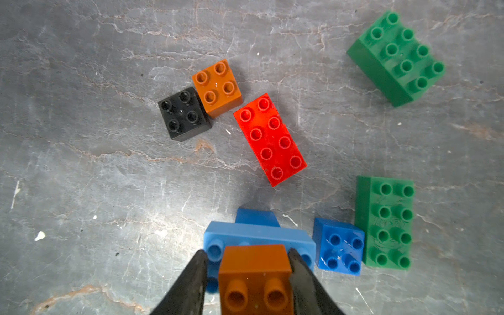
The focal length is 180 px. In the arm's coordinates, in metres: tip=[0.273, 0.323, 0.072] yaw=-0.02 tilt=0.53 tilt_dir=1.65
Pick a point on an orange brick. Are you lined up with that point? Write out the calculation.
Orange brick: at (254, 261)
Where the gripper would land: (248, 257)
Gap right in the image: about 0.004 m
Gap up in the image: about 0.004 m
Image right, in the arm's axes = (cos(yaw), sin(yaw)) = (cos(-0.02), sin(-0.02)) = (1.000, -0.020)
Image up, in the arm's axes = (-sin(yaw), cos(yaw)) = (0.020, 1.000)
Move = gap right * image right + gap up * image up = 0.004 * (1.000, -0.020) + 0.004 * (0.020, 1.000) = (0.004, 0.004) m
Goal = tip + move = (0.273, 0.323) + (0.004, 0.004) = (0.277, 0.327) m
Distance to move = sqrt(0.004^2 + 0.004^2) = 0.006 m
Lined up (within 0.02 m)? 0.006 < 0.02, so yes
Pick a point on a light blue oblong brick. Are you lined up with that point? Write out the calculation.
Light blue oblong brick: at (256, 234)
Where the gripper would land: (248, 257)
Gap right in the image: about 0.004 m
Gap up in the image: about 0.008 m
Image right, in the arm's axes = (cos(yaw), sin(yaw)) = (cos(-0.02), sin(-0.02)) = (1.000, -0.020)
Image up, in the arm's axes = (-sin(yaw), cos(yaw)) = (0.020, 1.000)
Move = gap right * image right + gap up * image up = 0.004 * (1.000, -0.020) + 0.008 * (0.020, 1.000) = (0.004, 0.008) m
Goal = tip + move = (0.273, 0.323) + (0.004, 0.008) = (0.277, 0.331) m
Distance to move = sqrt(0.004^2 + 0.008^2) = 0.009 m
Lined up (within 0.02 m)? 0.009 < 0.02, so yes
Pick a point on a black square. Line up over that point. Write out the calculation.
Black square: at (184, 113)
Where the gripper would land: (248, 257)
Gap right in the image: about -0.055 m
Gap up in the image: about 0.086 m
Image right, in the arm's axes = (cos(yaw), sin(yaw)) = (cos(-0.02), sin(-0.02)) = (1.000, -0.020)
Image up, in the arm's axes = (-sin(yaw), cos(yaw)) = (0.020, 1.000)
Move = gap right * image right + gap up * image up = -0.055 * (1.000, -0.020) + 0.086 * (0.020, 1.000) = (-0.053, 0.087) m
Goal = tip + move = (0.273, 0.323) + (-0.053, 0.087) = (0.220, 0.410) m
Distance to move = sqrt((-0.053)^2 + 0.087^2) = 0.102 m
Lined up already (within 0.02 m)? 0.102 >= 0.02, so no
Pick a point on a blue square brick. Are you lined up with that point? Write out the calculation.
Blue square brick: at (339, 246)
Where the gripper would land: (248, 257)
Gap right in the image: about 0.067 m
Gap up in the image: about -0.011 m, after correcting for the viewing angle (in raw pixels, the point is above the landing spot)
Image right, in the arm's axes = (cos(yaw), sin(yaw)) = (cos(-0.02), sin(-0.02)) = (1.000, -0.020)
Image up, in the arm's axes = (-sin(yaw), cos(yaw)) = (0.020, 1.000)
Move = gap right * image right + gap up * image up = 0.067 * (1.000, -0.020) + (-0.011) * (0.020, 1.000) = (0.067, -0.012) m
Goal = tip + move = (0.273, 0.323) + (0.067, -0.012) = (0.340, 0.311) m
Distance to move = sqrt(0.067^2 + (-0.012)^2) = 0.068 m
Lined up (within 0.02 m)? 0.068 >= 0.02, so no
